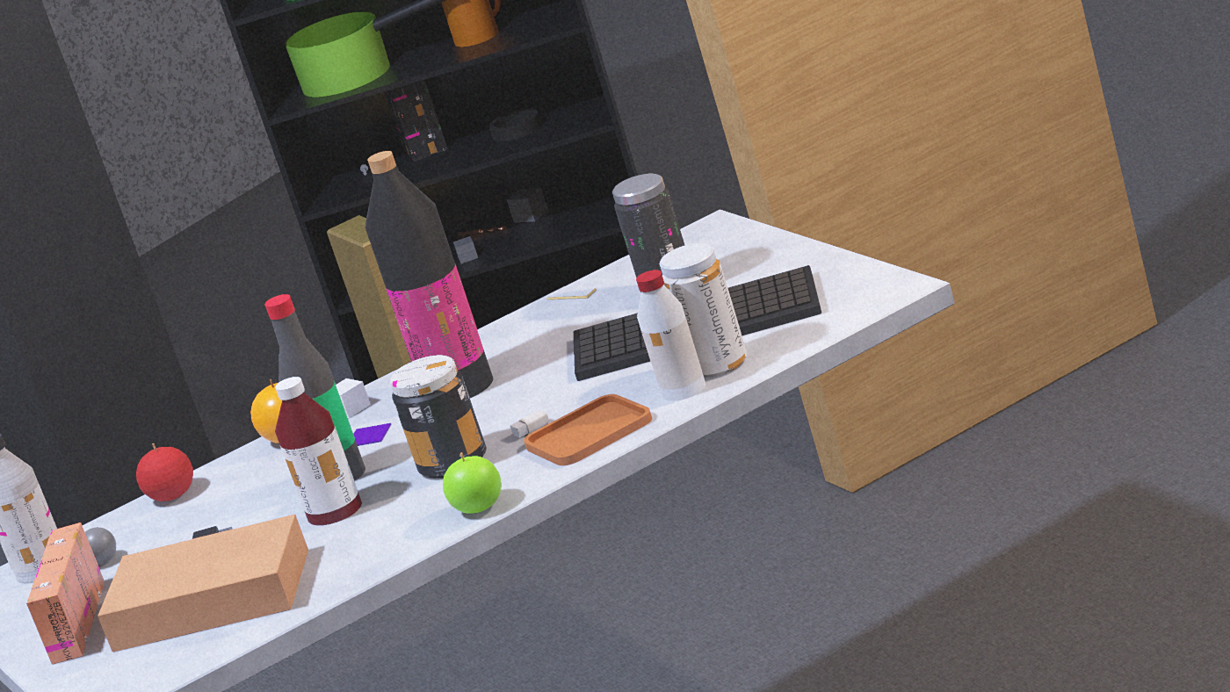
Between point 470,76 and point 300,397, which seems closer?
point 300,397

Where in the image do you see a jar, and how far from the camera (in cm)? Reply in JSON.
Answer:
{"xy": [436, 414], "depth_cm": 329.7}

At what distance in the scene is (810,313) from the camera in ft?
11.319

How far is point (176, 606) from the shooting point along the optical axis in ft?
10.302

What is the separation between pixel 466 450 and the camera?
3323 millimetres

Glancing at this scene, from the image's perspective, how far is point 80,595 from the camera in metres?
3.232

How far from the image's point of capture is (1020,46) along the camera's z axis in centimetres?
452.4

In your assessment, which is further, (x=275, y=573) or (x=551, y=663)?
(x=551, y=663)

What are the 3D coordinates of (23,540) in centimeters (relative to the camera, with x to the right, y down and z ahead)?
(-68.2, 22.4, 337.5)

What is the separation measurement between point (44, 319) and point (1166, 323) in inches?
72.47

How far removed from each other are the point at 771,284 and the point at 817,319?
113mm

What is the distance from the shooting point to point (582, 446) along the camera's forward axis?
10.817ft

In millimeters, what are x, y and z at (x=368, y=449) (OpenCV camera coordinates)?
(-292, 122, 3472)

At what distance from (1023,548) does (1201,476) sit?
0.944 ft

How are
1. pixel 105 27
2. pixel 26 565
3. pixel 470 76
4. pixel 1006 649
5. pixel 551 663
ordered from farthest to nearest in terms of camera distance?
pixel 105 27 → pixel 470 76 → pixel 551 663 → pixel 1006 649 → pixel 26 565

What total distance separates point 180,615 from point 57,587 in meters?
0.141

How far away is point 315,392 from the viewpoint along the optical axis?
3351mm

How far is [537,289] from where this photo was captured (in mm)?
5619
